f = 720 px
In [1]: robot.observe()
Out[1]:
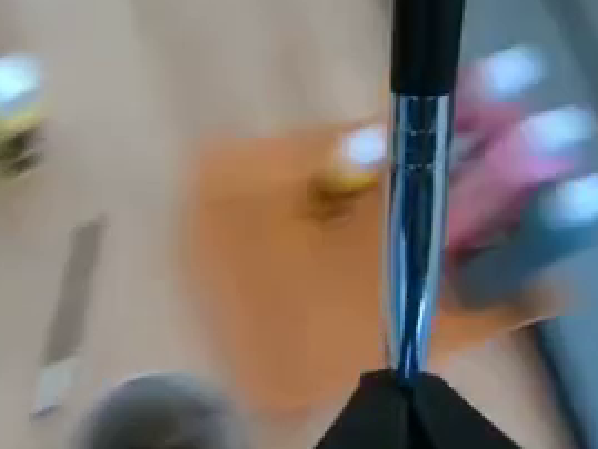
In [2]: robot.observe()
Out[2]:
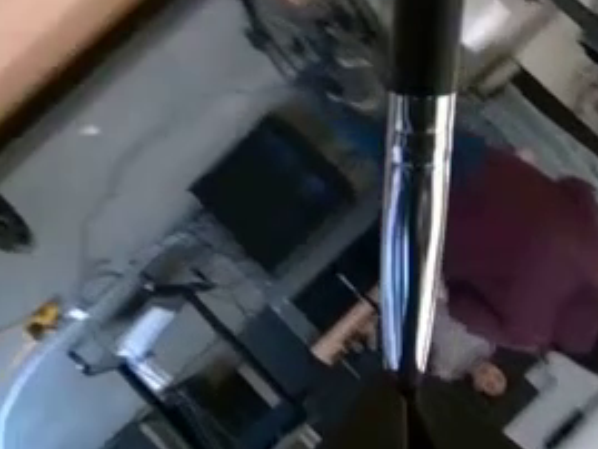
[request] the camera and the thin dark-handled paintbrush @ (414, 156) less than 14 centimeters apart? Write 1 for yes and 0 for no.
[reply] 1
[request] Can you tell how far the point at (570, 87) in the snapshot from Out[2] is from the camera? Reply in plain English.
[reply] Approximately 446.7 centimeters.
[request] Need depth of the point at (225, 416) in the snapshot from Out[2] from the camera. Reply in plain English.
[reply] It's roughly 342.5 centimeters from the lens.
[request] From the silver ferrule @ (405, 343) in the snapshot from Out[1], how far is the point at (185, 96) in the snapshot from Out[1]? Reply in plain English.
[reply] The distance is about 51.6 centimeters.
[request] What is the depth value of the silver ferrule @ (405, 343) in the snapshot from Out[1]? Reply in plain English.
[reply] That's 9.6 centimeters.
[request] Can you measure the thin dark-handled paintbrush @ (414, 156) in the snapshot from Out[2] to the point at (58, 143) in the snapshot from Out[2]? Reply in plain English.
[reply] I get 213.6 centimeters.
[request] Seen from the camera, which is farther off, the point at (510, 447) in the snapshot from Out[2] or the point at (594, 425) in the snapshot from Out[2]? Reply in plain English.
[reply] That would be the point at (594, 425) in the snapshot from Out[2].
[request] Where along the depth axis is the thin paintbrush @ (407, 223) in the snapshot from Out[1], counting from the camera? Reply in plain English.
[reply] Around 8.9 centimeters.
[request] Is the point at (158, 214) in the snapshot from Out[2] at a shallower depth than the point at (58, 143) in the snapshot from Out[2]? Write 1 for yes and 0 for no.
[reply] 0
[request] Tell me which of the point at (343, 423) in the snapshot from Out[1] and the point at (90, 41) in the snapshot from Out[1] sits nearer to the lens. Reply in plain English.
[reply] That would be the point at (343, 423) in the snapshot from Out[1].
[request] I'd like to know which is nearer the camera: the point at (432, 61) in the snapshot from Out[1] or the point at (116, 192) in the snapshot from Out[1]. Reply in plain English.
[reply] The point at (432, 61) in the snapshot from Out[1], I think.
